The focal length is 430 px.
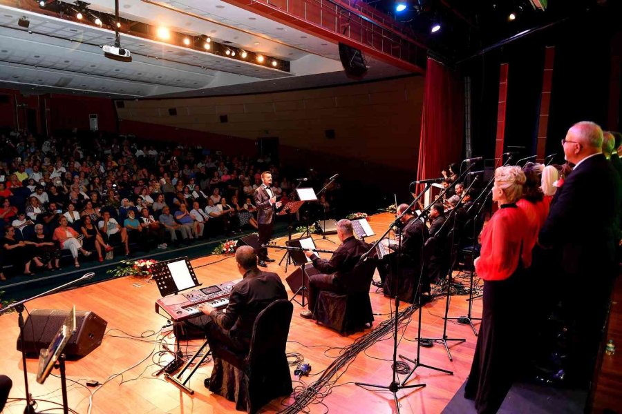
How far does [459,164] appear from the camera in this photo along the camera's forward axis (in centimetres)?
1077

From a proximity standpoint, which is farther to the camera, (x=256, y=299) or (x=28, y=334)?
(x=28, y=334)

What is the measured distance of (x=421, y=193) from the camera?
367 cm

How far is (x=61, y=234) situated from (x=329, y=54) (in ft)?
22.1

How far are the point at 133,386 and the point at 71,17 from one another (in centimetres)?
667

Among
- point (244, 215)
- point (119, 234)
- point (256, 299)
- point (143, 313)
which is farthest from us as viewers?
point (244, 215)

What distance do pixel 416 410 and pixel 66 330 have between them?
90.4 inches

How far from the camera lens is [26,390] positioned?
2.55m

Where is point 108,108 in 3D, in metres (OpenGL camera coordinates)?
(-8.83, 4.30, -18.73)

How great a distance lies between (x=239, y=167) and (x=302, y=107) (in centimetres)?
296

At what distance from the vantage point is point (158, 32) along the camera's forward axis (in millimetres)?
8656

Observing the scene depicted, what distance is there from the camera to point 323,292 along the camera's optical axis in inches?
172

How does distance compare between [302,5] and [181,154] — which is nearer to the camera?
[302,5]

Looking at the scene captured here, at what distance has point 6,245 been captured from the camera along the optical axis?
657 cm

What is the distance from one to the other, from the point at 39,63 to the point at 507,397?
12940mm

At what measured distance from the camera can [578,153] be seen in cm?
260

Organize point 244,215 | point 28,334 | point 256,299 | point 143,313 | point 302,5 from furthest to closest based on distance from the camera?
point 244,215 → point 302,5 → point 143,313 → point 28,334 → point 256,299

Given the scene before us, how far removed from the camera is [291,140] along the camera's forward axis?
1518 centimetres

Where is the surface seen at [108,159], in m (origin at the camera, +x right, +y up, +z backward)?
(-5.51, 1.29, -11.65)

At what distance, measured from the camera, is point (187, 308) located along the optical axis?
3.34 metres

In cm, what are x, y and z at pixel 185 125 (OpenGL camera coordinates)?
(-510, 330, -1742)

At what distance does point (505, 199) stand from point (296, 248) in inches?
88.3

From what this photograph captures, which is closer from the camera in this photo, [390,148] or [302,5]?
[302,5]
